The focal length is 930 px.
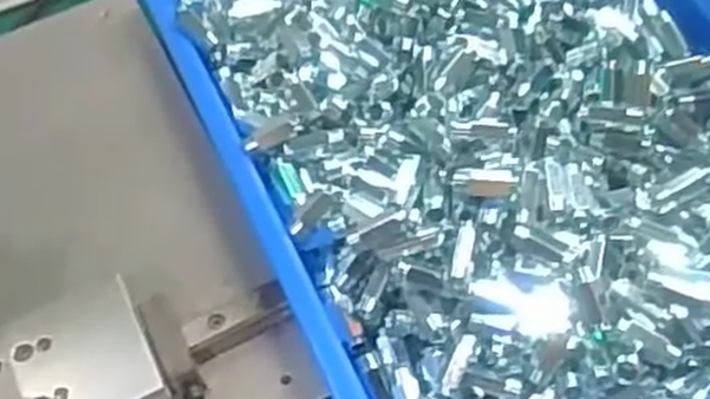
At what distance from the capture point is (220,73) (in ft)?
1.512

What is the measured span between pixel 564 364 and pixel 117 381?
0.574 feet

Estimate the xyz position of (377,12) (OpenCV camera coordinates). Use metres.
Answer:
(0.012, -0.088, 0.448)

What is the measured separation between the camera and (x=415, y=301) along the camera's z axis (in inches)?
15.22

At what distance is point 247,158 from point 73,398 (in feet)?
0.409

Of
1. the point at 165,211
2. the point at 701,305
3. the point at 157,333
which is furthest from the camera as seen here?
the point at 165,211

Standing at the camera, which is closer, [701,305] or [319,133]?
[701,305]

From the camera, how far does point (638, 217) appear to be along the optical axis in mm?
383

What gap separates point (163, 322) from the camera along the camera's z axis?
1.316 feet

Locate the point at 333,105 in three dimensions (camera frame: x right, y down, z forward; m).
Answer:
(-0.008, -0.041, 0.423)

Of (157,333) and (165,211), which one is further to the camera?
(165,211)

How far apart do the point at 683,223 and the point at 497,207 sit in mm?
79

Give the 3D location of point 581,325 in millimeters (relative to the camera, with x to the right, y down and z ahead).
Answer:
(92, 51, 365)

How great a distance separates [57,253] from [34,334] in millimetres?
67

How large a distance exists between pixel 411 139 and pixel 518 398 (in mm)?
121

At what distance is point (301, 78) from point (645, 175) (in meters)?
0.163

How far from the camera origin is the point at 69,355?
15.03 inches

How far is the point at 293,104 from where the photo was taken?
438 mm

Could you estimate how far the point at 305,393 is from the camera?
0.393 meters

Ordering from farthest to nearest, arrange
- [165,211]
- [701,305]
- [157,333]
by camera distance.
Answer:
[165,211], [157,333], [701,305]

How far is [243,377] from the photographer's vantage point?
15.79 inches

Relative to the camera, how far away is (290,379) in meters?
0.398
